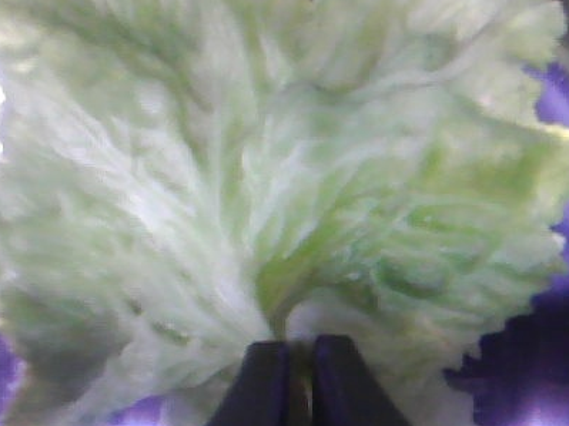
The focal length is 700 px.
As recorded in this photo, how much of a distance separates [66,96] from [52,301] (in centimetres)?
3.9

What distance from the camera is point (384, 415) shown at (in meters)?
0.09

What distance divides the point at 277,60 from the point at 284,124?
13mm

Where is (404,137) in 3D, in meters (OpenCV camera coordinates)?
(0.020, -0.013, 0.119)

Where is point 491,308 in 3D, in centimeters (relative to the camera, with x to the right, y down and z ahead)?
(3.8, 1.8, 13.0)

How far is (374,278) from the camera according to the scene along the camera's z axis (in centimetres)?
13.2

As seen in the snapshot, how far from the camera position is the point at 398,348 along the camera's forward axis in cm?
13.1

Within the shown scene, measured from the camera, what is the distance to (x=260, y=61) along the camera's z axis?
0.12 m

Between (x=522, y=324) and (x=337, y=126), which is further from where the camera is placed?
(x=522, y=324)

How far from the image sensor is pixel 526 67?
0.407 feet

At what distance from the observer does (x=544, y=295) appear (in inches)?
5.47

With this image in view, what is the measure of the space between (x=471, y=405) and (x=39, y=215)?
0.09m

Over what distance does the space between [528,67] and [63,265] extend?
0.09 meters

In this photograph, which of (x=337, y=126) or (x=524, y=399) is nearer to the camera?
(x=337, y=126)

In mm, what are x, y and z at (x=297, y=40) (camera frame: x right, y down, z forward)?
(2, -30, 124)

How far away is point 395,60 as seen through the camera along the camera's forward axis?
0.400ft

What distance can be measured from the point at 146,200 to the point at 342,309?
0.04m

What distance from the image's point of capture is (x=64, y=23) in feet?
0.41

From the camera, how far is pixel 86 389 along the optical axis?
13.5 cm

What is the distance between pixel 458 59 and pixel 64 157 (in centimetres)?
7.2
